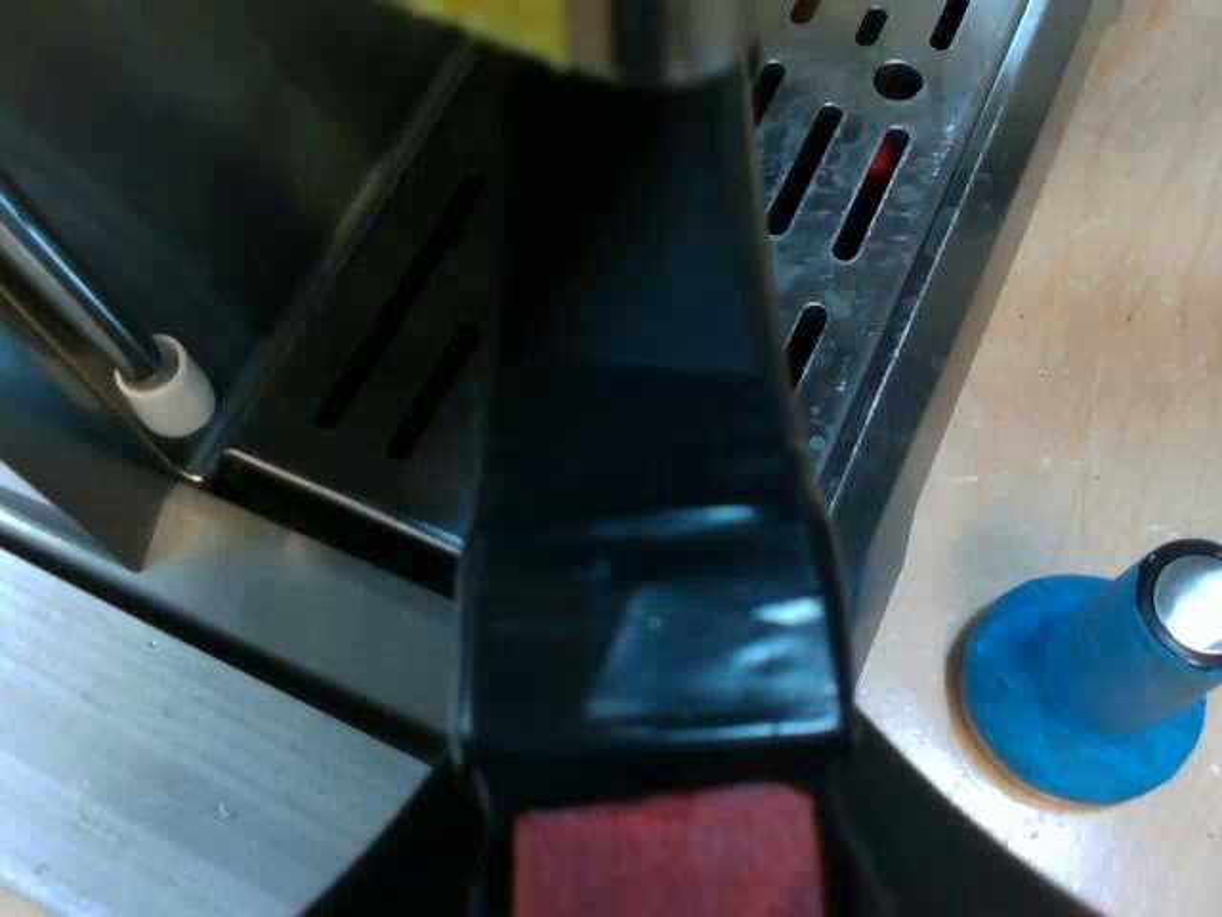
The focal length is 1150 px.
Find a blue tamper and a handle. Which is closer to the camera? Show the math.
Blue tamper: pixel (1089, 669), depth ~ 22.6 cm
Handle: pixel (650, 478), depth ~ 8.5 cm
Depths: 8.5 < 22.6
Closer: handle
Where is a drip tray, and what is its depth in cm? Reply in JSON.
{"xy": [898, 172], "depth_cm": 25.7}
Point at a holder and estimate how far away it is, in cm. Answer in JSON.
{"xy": [669, 29], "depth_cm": 10.4}
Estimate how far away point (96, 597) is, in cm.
22.9
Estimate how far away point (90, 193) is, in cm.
18.3
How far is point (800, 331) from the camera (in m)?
0.244
